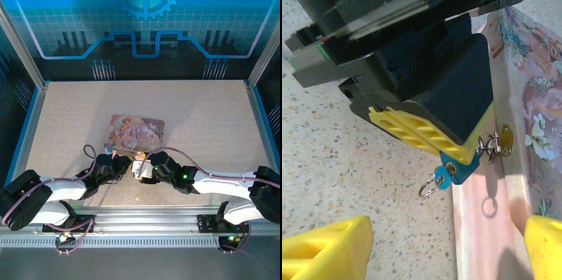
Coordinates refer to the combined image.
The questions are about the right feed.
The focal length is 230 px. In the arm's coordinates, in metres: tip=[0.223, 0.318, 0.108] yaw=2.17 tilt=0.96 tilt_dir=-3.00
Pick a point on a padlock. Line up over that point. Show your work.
Padlock: at (459, 167)
Going straight down, the gripper lands at: (378, 229)
Gap right in the image ≈ 0.026 m
Gap up in the image ≈ 0.035 m
Image right, in the arm's axes = (cos(yaw), sin(yaw)) = (cos(2.17), sin(2.17)) = (-0.564, 0.826)
Image up, in the arm's axes = (-sin(yaw), cos(yaw)) = (-0.826, -0.564)
Move = gap right * image right + gap up * image up = 0.026 * (-0.564, 0.826) + 0.035 * (-0.826, -0.564) = (-0.044, 0.002) m
New position = tip + move = (0.223, 0.318) + (-0.044, 0.002) = (0.179, 0.320) m
Length of the move = sqrt((-0.044)^2 + 0.002^2) = 0.044 m
Lined up before moving (within 0.02 m)? 0.044 >= 0.02, so no
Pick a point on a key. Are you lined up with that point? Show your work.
Key: at (439, 179)
Going straight down, the gripper lands at: (378, 229)
Gap right in the image ≈ 0.017 m
Gap up in the image ≈ 0.028 m
Image right, in the arm's axes = (cos(yaw), sin(yaw)) = (cos(2.17), sin(2.17)) = (-0.564, 0.826)
Image up, in the arm's axes = (-sin(yaw), cos(yaw)) = (-0.826, -0.564)
Move = gap right * image right + gap up * image up = 0.017 * (-0.564, 0.826) + 0.028 * (-0.826, -0.564) = (-0.033, -0.002) m
New position = tip + move = (0.223, 0.318) + (-0.033, -0.002) = (0.190, 0.316) m
Length of the move = sqrt((-0.033)^2 + (-0.002)^2) = 0.033 m
Lined up (within 0.02 m)? 0.033 >= 0.02, so no
